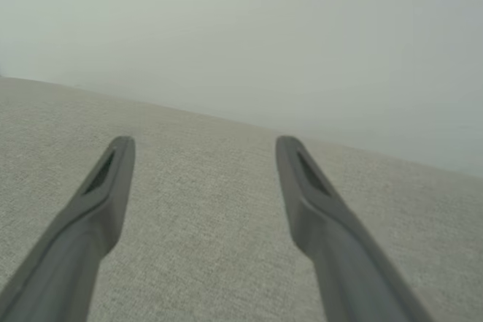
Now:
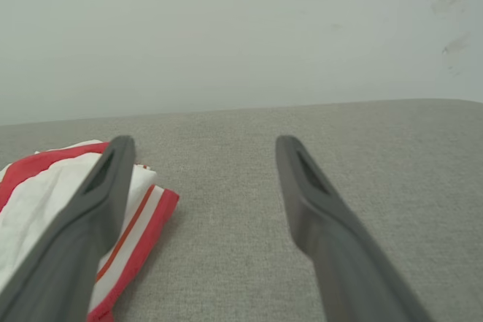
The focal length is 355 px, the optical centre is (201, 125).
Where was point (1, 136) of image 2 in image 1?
[149, 123]
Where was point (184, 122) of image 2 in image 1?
[395, 179]
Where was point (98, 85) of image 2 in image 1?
[260, 82]
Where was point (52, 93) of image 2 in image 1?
[204, 78]
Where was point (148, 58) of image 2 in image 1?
[333, 66]
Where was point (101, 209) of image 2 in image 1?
on the gripper
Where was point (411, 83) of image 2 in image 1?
out of view
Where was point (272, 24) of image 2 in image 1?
out of view
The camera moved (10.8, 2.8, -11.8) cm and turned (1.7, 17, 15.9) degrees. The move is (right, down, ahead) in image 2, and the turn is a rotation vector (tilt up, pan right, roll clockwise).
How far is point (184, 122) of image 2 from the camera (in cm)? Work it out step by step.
In image 1: (395, 179)
Lens distortion: small
With the camera's turn undone = (395, 179) rotated by (-1.7, -17, -15.9) degrees = (283, 147)
Parallax in x = 283 - 184 = 99 px
Pixels from centre = 283 - 201 = 82 px
Depth = (focal length · move right - pixels from centre · move ahead) / parallax = (355 · 10.8 - 82 · (-11.8)) / 99 = (3834 - (-967.6)) / 99 = 4801.6 / 99 = 48.5 cm
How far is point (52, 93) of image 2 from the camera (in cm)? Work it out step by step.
In image 1: (204, 78)
Lens distortion: small
With the camera's turn undone = (204, 78) rotated by (-1.7, -17, -15.9) degrees = (85, 103)
Parallax in x = 85 - 52 = 33 px
Pixels from centre = 85 - 201 = -116 px
Depth = (focal length · move right - pixels from centre · move ahead) / parallax = (355 · 10.8 - (-116) · (-11.8)) / 33 = (3834 - 1368.8) / 33 = 2465.2 / 33 = 74.7 cm
